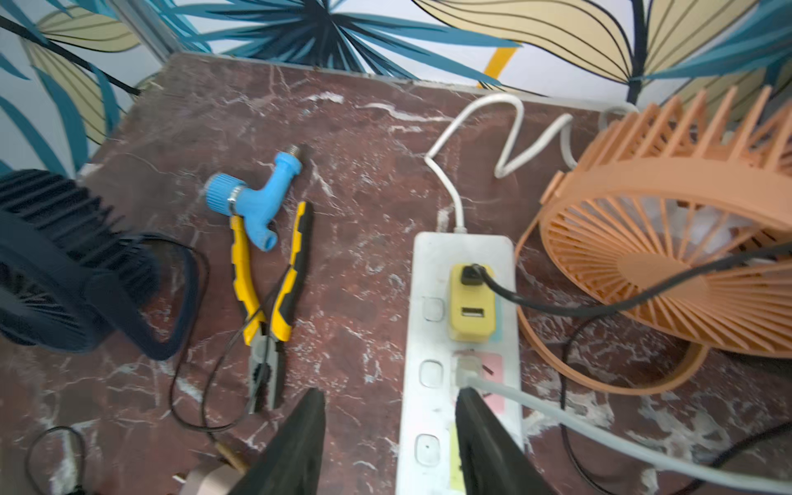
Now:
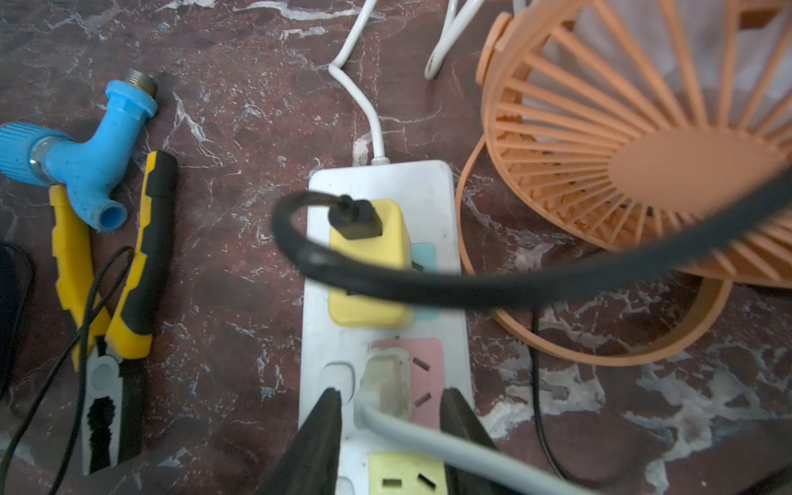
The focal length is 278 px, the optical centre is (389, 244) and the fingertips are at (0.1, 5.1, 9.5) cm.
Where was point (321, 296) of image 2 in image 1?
[422, 315]
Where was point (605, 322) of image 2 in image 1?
[616, 364]
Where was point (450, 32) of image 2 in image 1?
[519, 160]
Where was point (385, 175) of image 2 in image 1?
[469, 242]
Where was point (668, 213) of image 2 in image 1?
[651, 295]
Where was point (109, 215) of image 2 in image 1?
[269, 240]
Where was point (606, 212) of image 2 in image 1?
[618, 287]
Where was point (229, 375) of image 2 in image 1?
[343, 363]
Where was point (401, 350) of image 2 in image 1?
[476, 358]
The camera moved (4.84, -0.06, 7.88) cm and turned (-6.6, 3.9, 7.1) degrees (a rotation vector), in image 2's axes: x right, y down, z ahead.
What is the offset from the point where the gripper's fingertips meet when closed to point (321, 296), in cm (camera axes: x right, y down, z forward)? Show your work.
Match in image 1: (422, 315)
Lens distortion: small
Corrected for the turn = (422, 315) rotated by (6.6, -3.9, -7.1) degrees = (409, 278)
Shift in x = 409 - 321 = 88 px
Pixels from centre = 409 - 389 = 20 px
Depth = (focal length · move right - pixels from centre · move ahead) / shift = (278 · 4.84 - 20 · 7.88) / 88 = (1345.52 - 157.6) / 88 = 1187.92 / 88 = 13.5 cm
Right of the camera ≈ -3.3 cm
Down from the camera ≈ 2.3 cm
From the fingertips = (right, down, depth) - fingertips = (-3.3, 2.3, 13.5) - (0.1, 5.1, 9.5) = (-3.4, -2.8, 4.0) cm
Between the fingers? no
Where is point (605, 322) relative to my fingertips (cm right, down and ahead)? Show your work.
Match in image 1: (616, 364)
Lens distortion: small, but non-square pixels can throw off triangulation
Depth ≈ 14.8 cm
Right of the camera ≈ 11.5 cm
Down from the camera ≈ 3.9 cm
From the fingertips = (right, down, depth) - fingertips = (11.5, 3.9, 14.8) - (0.1, 5.1, 9.5) = (11.4, -1.2, 5.3) cm
Between the fingers? no
